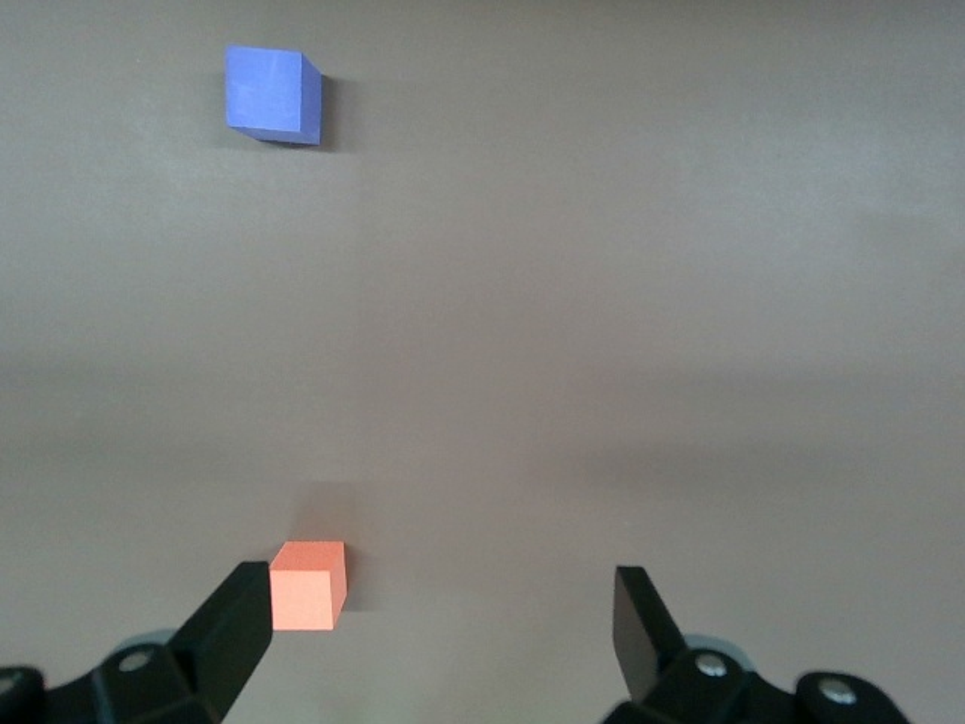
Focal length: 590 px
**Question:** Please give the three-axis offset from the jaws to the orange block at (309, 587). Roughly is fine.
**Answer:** left by 15 centimeters; down by 19 centimeters; forward by 36 centimeters

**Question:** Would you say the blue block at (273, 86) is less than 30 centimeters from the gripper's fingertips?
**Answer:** no

